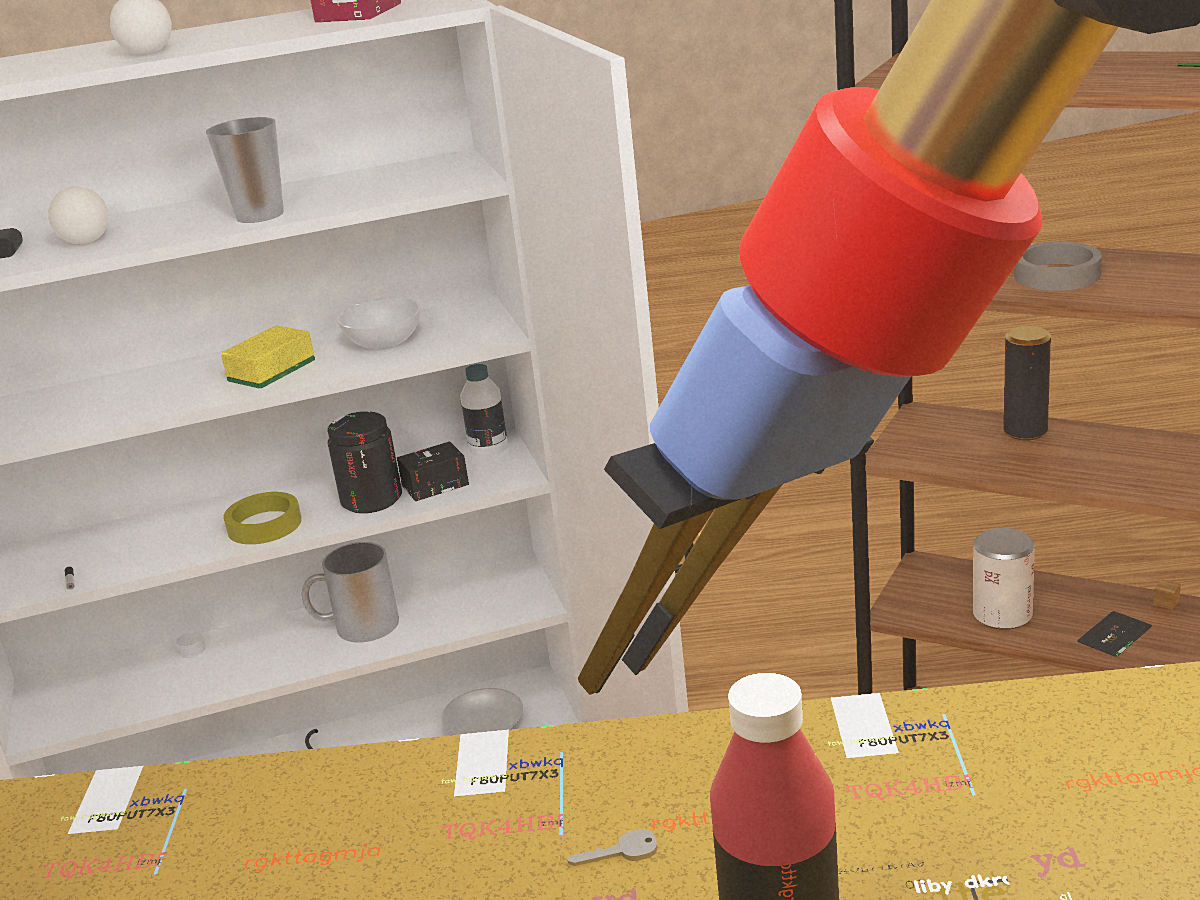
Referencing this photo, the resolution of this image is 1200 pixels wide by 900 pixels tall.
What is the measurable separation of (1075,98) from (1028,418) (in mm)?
443

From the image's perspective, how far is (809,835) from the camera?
2.004 ft

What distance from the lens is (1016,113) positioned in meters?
0.34

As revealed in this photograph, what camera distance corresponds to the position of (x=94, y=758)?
6.980ft

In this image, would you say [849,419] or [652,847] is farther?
[652,847]

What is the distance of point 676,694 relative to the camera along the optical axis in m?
1.67

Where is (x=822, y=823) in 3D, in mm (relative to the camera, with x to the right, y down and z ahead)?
(93, 156, 614)

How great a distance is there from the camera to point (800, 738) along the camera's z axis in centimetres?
61.1

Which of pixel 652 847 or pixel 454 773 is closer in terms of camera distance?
pixel 652 847

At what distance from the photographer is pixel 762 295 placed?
1.235 feet

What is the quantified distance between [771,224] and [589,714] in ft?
5.84

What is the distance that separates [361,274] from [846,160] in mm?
1652

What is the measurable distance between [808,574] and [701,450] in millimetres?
2118

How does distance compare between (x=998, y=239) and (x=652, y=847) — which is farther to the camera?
(x=652, y=847)

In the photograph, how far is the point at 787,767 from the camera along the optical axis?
1.984ft

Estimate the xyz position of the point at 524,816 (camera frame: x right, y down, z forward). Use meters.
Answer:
(-0.042, 0.202, 0.811)

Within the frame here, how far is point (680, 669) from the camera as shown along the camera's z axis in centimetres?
165.8
